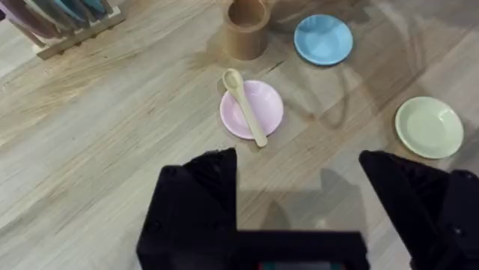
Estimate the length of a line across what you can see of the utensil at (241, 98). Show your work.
Physical size ≈ 10.9 cm
Opposite edges: (227, 70), (265, 145)
Apparent size = √((265 − 227)² + (145 − 70)²) = 84 px
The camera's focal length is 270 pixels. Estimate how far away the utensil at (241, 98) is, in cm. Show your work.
Distance = focal length × physical size / apparent size = 270 × 10.9 / 84 = 35.0 cm
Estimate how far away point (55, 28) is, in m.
0.35
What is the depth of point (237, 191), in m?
0.32
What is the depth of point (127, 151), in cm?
33.7
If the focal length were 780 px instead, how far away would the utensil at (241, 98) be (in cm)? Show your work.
Distance = focal length × physical size / apparent size = 780 × 10.9 / 84 = 101.2 cm
